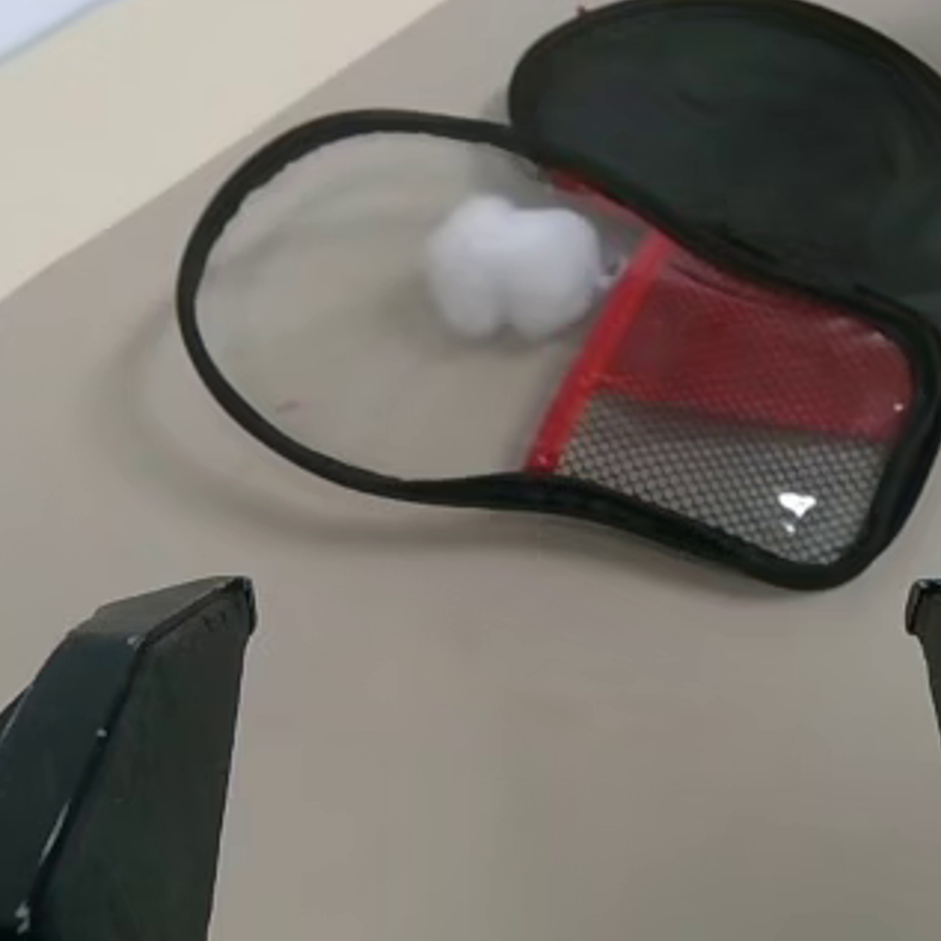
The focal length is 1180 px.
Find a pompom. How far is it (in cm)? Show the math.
Position in the image: (512, 268)
Edges: (514, 330), (520, 208)
Span in the image = √((520 - 514)² + (330 - 208)²) = 122 px
Actual span ≈ 4.2 cm
Depth = focal length · actual span / span in the image = 1180 · 4.2 / 122 = 40.6 cm
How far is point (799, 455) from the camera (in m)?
0.365
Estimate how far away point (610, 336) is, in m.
0.386
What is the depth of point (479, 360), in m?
0.409
